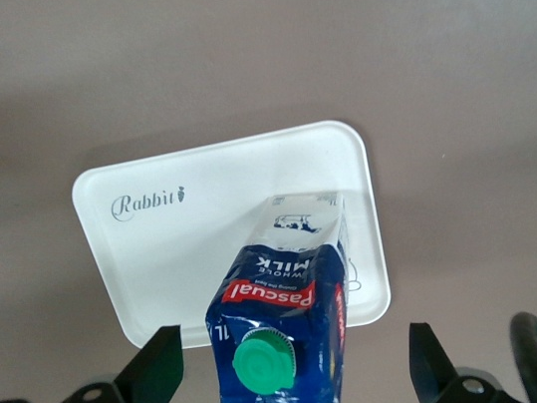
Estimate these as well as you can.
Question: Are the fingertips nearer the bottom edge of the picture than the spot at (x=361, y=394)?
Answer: no

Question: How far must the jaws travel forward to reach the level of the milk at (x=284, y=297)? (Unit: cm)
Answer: 5.4

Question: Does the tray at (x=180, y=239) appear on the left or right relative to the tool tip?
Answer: left

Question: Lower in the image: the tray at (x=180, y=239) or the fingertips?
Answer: the fingertips

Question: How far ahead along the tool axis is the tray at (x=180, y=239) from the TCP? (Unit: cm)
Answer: 24.0

